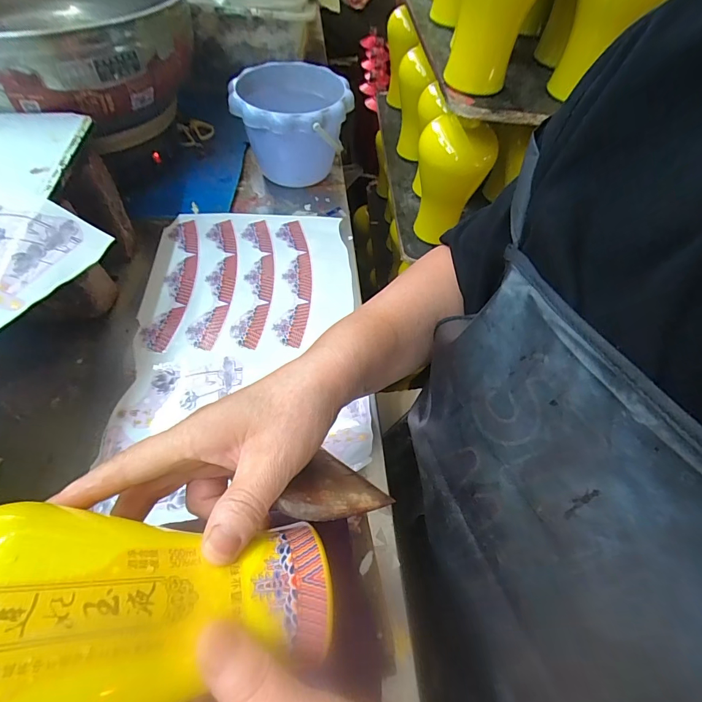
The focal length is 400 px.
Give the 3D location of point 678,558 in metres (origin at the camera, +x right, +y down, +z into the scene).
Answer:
(0.123, 0.078, 0.152)

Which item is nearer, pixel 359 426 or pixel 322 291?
pixel 359 426

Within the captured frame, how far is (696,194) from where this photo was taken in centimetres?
16.5

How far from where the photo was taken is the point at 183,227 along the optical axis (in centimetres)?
52.7

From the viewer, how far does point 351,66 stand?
2.25 m

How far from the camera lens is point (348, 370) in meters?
0.25

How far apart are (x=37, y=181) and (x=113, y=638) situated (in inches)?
14.29

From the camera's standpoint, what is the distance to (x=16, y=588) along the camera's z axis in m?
0.14

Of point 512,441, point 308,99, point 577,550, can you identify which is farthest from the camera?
point 308,99

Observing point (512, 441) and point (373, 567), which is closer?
point (512, 441)

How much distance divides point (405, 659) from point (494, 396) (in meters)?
0.20

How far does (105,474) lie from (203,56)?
0.67 m

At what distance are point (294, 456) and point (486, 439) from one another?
10.3 centimetres

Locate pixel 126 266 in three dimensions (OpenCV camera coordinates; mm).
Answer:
(-264, -99, 476)

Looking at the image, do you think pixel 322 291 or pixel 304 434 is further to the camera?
pixel 322 291

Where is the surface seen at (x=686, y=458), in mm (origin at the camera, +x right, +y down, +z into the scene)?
(126, 40, 152)

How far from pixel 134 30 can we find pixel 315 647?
565mm

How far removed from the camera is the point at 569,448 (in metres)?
0.18

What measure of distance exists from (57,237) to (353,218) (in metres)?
1.04

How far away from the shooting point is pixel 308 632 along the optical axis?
190 millimetres

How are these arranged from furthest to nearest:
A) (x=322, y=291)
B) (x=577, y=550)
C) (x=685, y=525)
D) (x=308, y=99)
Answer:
1. (x=308, y=99)
2. (x=322, y=291)
3. (x=577, y=550)
4. (x=685, y=525)

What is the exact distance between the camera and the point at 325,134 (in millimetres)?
513

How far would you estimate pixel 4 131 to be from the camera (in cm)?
38.1
